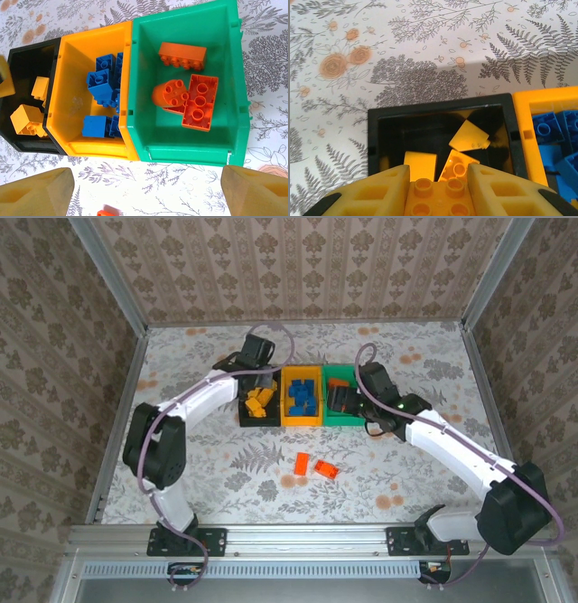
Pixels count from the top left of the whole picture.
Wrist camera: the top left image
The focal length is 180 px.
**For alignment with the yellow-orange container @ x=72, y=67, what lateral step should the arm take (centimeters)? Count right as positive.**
-11.3

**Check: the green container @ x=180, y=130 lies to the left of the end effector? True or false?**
False

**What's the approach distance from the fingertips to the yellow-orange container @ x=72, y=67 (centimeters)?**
20.4

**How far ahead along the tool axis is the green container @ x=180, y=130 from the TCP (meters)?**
0.142

